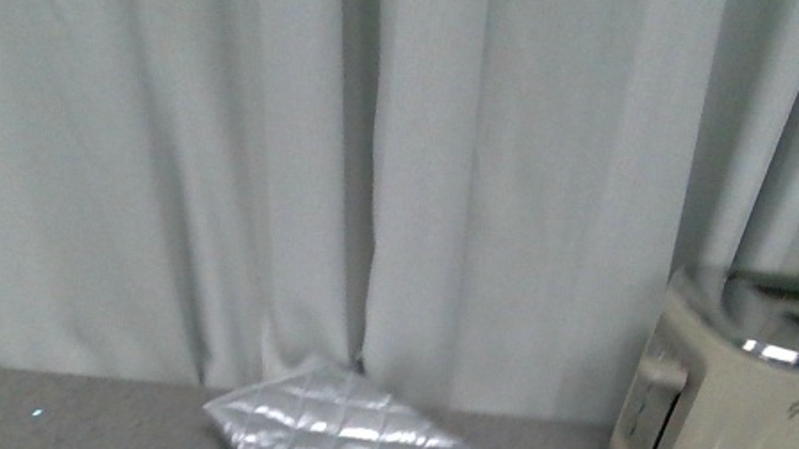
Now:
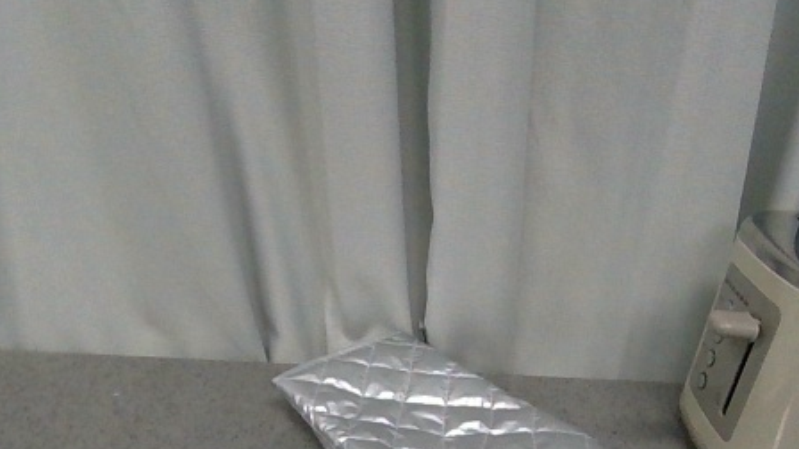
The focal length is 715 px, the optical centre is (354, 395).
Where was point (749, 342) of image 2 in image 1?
[677, 392]
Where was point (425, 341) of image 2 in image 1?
[361, 372]
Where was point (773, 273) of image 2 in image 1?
[700, 326]
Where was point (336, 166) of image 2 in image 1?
[278, 192]
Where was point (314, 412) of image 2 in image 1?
[244, 442]
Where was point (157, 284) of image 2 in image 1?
[87, 299]
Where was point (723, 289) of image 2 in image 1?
[653, 338]
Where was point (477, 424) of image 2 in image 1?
out of view
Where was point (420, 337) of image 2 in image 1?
[356, 368]
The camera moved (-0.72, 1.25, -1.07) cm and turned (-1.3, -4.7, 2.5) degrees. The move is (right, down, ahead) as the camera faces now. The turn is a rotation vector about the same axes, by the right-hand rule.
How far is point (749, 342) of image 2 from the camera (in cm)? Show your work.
Match in image 1: (677, 392)
Lens distortion: small
Without the rotation = (677, 392) rotated by (1.3, 4.7, -2.5) degrees = (750, 359)
Parallax in y = 359 - 342 = 17 px
Pixels from centre = 359 - 395 = -36 px
Depth = (focal length * move down - pixels from centre * move ahead) / parallax = (715 * 1.25 - (-36) * (-1.07)) / 17 = (893.75 - 38.52) / 17 = 855.23 / 17 = 50.3 cm
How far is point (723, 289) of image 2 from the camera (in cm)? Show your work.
Match in image 1: (653, 338)
Lens distortion: small
Without the rotation = (653, 338) rotated by (1.3, 4.7, -2.5) degrees = (722, 304)
Parallax in y = 304 - 289 = 15 px
Pixels from centre = 304 - 395 = -91 px
Depth = (focal length * move down - pixels from centre * move ahead) / parallax = (715 * 1.25 - (-91) * (-1.07)) / 15 = (893.75 - 97.37) / 15 = 796.38 / 15 = 53.1 cm
